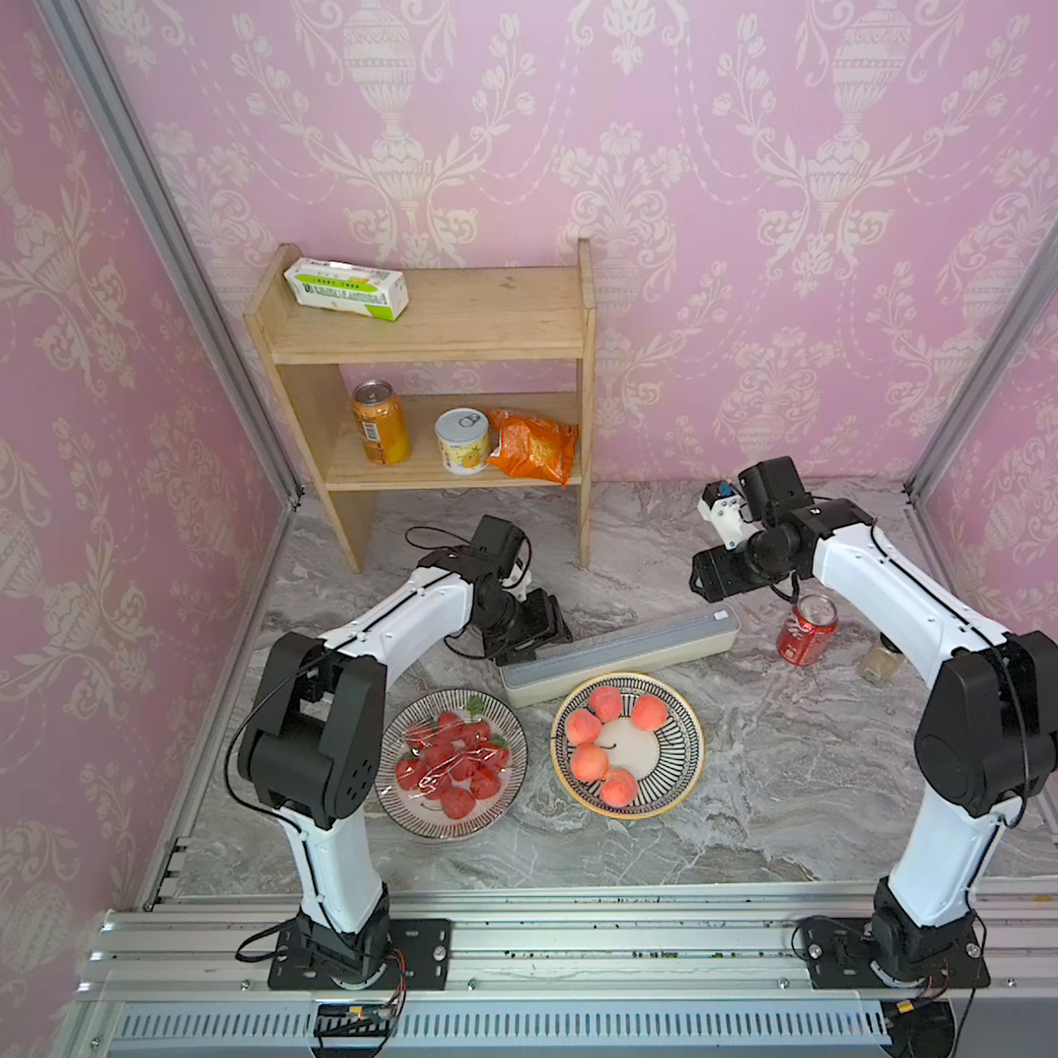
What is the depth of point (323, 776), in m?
0.492
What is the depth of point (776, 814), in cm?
85.6
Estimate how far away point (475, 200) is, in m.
0.864
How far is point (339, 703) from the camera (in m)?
0.496
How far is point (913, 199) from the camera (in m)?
0.862
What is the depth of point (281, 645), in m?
0.515
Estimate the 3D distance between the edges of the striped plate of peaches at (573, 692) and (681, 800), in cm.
20.2
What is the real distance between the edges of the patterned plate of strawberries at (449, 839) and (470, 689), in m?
0.196
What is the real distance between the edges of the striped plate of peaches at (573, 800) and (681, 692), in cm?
21.0
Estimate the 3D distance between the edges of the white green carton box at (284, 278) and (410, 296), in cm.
15.7
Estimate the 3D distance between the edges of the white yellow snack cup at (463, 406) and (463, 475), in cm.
10.1
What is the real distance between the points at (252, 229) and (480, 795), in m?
0.821
